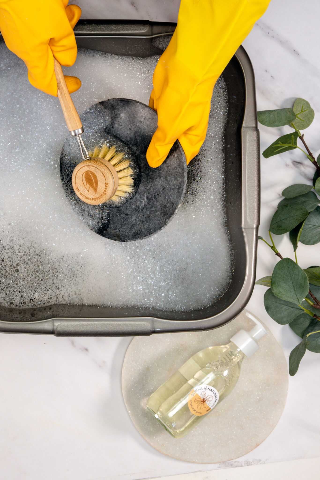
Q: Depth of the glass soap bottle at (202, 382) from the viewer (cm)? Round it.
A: 48 centimetres
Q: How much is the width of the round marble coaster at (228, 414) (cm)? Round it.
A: 23 centimetres
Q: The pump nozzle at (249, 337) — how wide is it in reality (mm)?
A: 33 millimetres
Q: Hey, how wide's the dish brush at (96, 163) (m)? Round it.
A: 0.05 metres
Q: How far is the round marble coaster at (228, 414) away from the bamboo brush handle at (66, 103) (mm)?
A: 461 millimetres
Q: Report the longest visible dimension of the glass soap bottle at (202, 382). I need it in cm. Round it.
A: 19 centimetres
